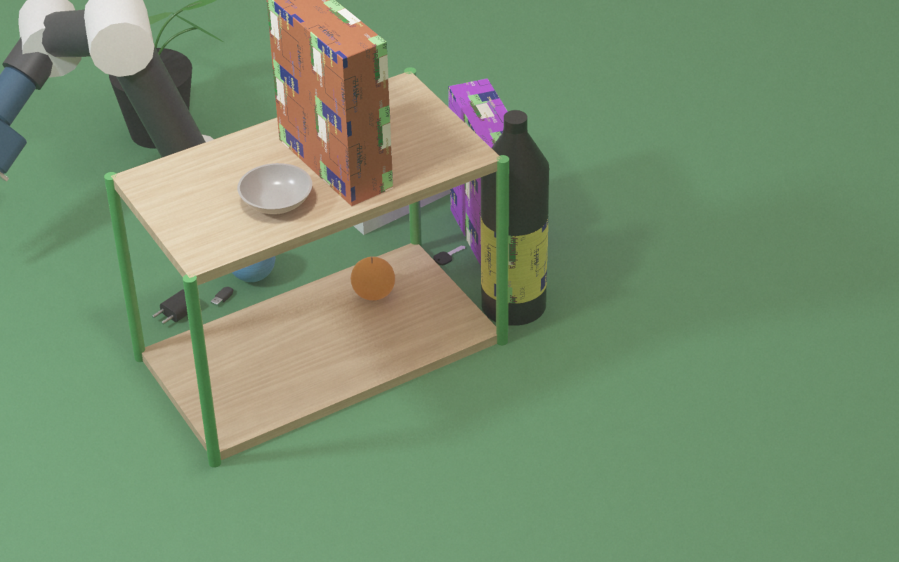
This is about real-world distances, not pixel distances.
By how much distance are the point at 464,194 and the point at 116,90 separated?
558mm

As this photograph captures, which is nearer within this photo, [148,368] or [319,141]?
[319,141]

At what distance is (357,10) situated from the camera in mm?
3139

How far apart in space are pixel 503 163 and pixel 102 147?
803 millimetres

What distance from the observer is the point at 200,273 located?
2167mm

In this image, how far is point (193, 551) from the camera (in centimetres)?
224.9

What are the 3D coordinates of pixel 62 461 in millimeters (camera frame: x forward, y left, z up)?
(2364, 481, -224)

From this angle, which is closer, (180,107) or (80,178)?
(180,107)

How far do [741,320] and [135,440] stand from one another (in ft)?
2.670

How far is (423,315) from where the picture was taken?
8.326 feet

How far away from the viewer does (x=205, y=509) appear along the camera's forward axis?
90.50 inches

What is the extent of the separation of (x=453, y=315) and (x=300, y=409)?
0.857 feet

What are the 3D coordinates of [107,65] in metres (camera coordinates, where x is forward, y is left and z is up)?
(2.402, 0.433, 0.272)

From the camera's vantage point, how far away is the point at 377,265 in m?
2.534

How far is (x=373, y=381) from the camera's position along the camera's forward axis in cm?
244.3

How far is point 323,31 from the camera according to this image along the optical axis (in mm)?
2161

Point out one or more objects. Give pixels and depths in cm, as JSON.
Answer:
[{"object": "plug", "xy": [222, 296], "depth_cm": 258.4}, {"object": "charger", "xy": [173, 308], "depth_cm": 255.0}]

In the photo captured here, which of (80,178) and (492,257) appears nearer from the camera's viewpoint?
(492,257)
